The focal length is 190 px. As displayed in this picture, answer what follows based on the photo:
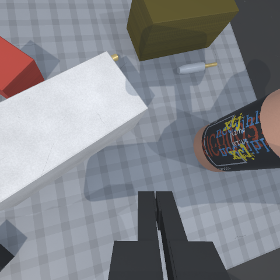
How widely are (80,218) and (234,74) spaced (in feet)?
0.715

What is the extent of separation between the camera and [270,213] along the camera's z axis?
187 mm

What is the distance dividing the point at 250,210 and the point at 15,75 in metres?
0.232

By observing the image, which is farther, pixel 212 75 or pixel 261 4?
pixel 261 4

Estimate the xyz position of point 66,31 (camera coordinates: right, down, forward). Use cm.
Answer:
(-7.1, -10.5, 17.9)

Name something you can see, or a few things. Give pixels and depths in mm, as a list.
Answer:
- plug [194,67]: 193 mm
- bottle [267,132]: 105 mm
- box [40,135]: 104 mm

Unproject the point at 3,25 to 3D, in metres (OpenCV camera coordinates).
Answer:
(-0.123, -0.103, 0.166)

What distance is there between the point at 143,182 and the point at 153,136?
0.141 feet

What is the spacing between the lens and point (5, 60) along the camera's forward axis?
129 millimetres

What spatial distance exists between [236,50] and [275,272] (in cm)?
23.6

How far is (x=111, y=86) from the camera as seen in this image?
0.120 meters

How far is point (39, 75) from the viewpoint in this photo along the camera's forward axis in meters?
0.151

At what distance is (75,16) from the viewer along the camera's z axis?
0.604 ft

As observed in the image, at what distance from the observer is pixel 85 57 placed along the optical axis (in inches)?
6.98

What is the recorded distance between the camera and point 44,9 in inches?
7.00

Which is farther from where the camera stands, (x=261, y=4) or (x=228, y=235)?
(x=261, y=4)

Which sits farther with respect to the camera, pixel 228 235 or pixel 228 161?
pixel 228 235

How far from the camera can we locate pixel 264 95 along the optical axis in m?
0.218
